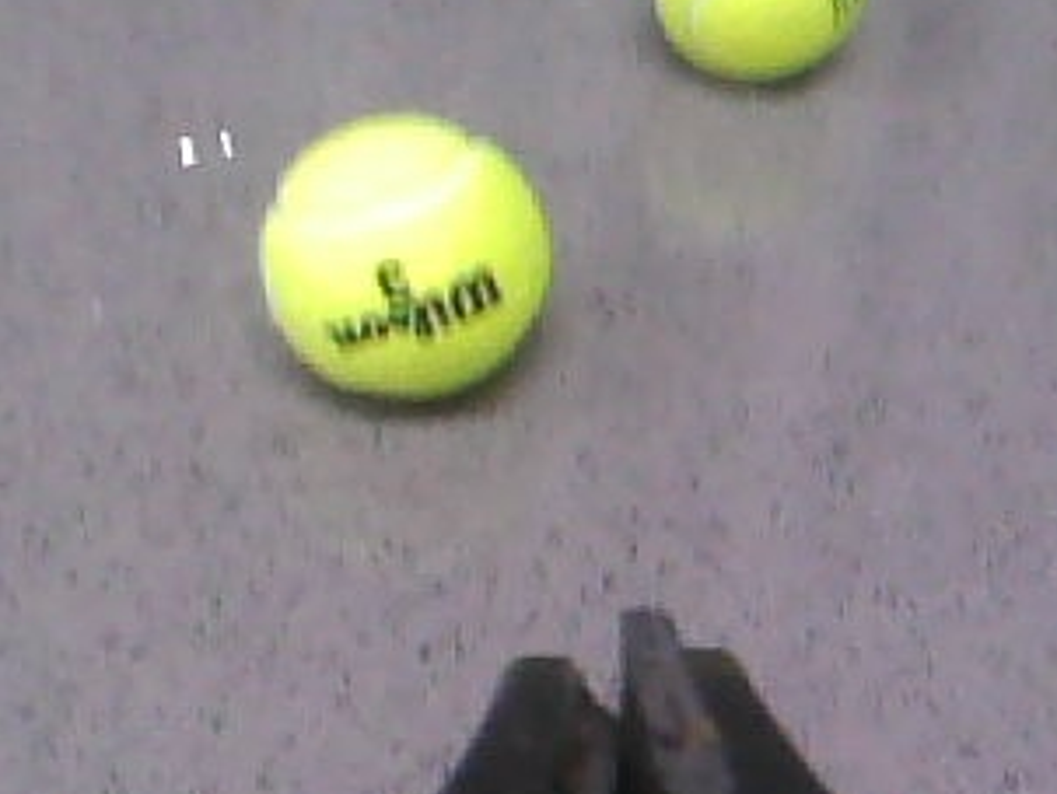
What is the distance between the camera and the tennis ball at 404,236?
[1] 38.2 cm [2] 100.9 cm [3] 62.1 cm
1
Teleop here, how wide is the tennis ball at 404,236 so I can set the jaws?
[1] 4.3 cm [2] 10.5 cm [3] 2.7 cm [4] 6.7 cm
4
